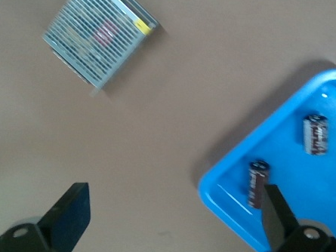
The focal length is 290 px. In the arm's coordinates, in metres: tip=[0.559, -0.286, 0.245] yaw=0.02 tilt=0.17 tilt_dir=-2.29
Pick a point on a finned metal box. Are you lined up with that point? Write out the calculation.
Finned metal box: pixel (98, 28)
Where the gripper would land: (208, 95)
Offset right in the image ≈ -0.135 m
Offset up in the image ≈ 0.094 m
Image right, in the arm's axes = (cos(yaw), sin(yaw)) = (cos(0.02), sin(0.02)) = (1.000, 0.020)
Image up, in the arm's axes = (-sin(yaw), cos(yaw)) = (-0.020, 1.000)
Move = offset right × image right + offset up × image up = -0.135 × (1.000, 0.020) + 0.094 × (-0.020, 1.000) = (-0.137, 0.091) m
New position = tip + move = (0.559, -0.286) + (-0.137, 0.091) = (0.422, -0.195) m
Distance to move = √((-0.137)² + 0.091²) = 0.164 m
Lined up (within 0.02 m)? 0.164 ≥ 0.02, so no
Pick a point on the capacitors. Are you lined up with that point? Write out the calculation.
Capacitors: pixel (315, 134)
Where the gripper would land: (208, 95)
Offset right in the image ≈ 0.139 m
Offset up in the image ≈ -0.042 m
Image right, in the arm's axes = (cos(yaw), sin(yaw)) = (cos(0.02), sin(0.02)) = (1.000, 0.020)
Image up, in the arm's axes = (-sin(yaw), cos(yaw)) = (-0.020, 1.000)
Move = offset right × image right + offset up × image up = 0.139 × (1.000, 0.020) + (-0.042) × (-0.020, 1.000) = (0.140, -0.039) m
New position = tip + move = (0.559, -0.286) + (0.140, -0.039) = (0.699, -0.325) m
Distance to move = √(0.140² + (-0.039)²) = 0.145 m
Lined up (within 0.02 m)? 0.145 ≥ 0.02, so no
